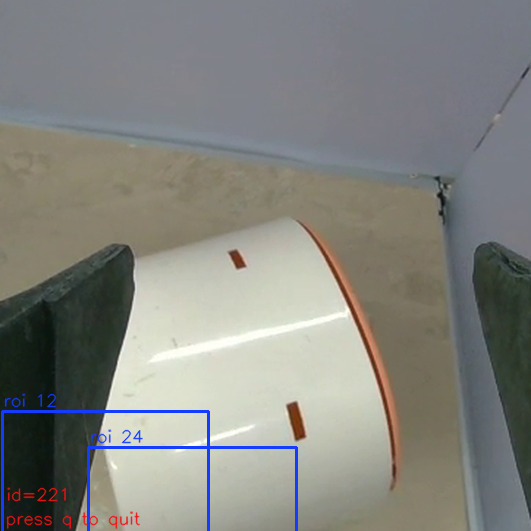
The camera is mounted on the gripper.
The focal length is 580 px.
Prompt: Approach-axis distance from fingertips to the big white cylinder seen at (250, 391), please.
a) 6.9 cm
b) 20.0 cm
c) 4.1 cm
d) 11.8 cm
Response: c

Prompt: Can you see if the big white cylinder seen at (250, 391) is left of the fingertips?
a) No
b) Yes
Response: b

